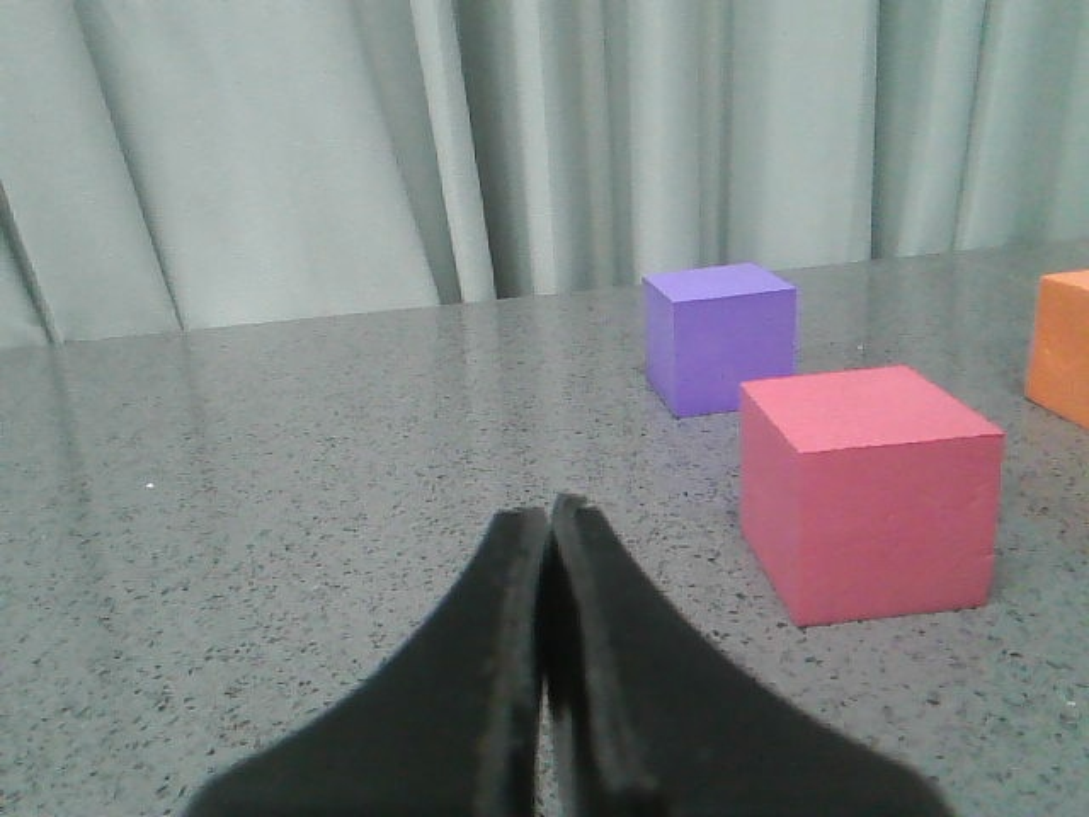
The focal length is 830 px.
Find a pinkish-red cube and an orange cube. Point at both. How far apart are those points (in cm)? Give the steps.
Pinkish-red cube: at (868, 491), depth ~ 24.1 cm
Orange cube: at (1064, 346), depth ~ 36.9 cm
Difference across the image ~ 14.2 cm
Depth difference = 36.9 - 24.1 = 12.8 cm
Total distance = sqrt(difference across the image**2 + depth difference**2) = sqrt(14.2**2 + 12.8**2) = 19.1 cm
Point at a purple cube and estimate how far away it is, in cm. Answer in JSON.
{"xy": [718, 334], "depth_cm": 39.8}
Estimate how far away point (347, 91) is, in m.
0.596
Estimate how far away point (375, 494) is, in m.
0.359
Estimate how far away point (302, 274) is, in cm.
63.8
